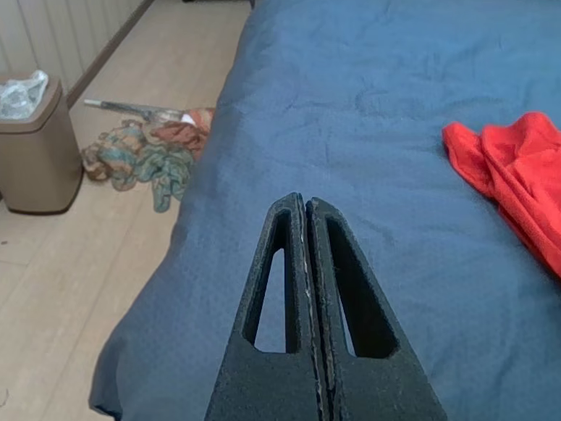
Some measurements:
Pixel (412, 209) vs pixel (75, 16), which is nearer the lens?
pixel (412, 209)

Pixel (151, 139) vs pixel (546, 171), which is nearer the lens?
pixel (546, 171)

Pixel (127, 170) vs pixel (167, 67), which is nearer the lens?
pixel (127, 170)

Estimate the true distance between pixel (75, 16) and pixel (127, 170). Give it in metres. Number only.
0.55

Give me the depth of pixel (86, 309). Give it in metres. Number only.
1.02

